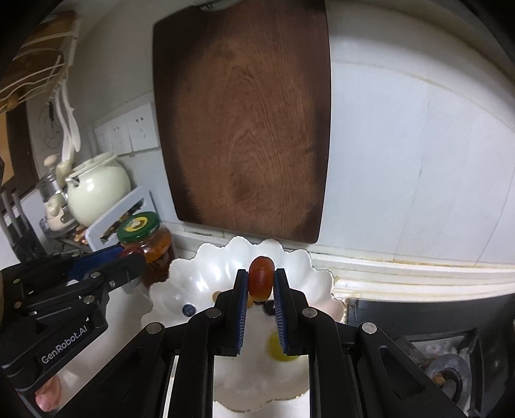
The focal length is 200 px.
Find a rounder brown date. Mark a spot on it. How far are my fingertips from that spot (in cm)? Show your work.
Where the fingertips would meet: at (261, 275), depth ≈ 12.9 cm
Rounder brown date: at (261, 269), depth ≈ 12.1 cm
Forward = object depth − fingertip depth = 12.1 − 12.9 = -0.8 cm
Right of the fingertips ≈ 0.0 cm
Down from the fingertips ≈ -0.6 cm
Total distance = √(forward² + right² + down²) = √((-0.8)² + 0.0² + (-0.6)²) = 1.0 cm
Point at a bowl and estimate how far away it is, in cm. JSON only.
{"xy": [253, 379], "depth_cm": 20.2}
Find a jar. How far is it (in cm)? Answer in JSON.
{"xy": [142, 232], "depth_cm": 26.4}
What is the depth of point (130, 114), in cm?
29.5
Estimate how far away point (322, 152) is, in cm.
22.2
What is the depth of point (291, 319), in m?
0.074
